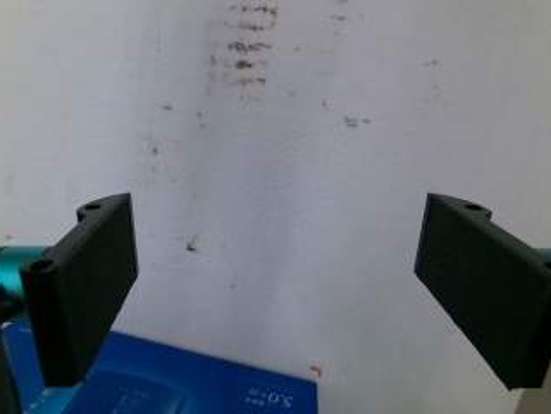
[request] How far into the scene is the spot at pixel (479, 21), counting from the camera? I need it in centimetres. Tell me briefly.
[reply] 23.4 centimetres from the camera.
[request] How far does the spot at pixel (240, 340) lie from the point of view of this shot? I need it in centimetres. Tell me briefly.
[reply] Depth: 29.1 centimetres.
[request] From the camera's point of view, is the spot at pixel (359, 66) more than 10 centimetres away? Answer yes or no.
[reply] yes
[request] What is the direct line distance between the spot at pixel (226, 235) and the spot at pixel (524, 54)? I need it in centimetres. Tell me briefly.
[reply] That's roughly 22.0 centimetres.
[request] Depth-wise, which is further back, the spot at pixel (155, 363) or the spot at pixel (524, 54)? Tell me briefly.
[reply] the spot at pixel (155, 363)
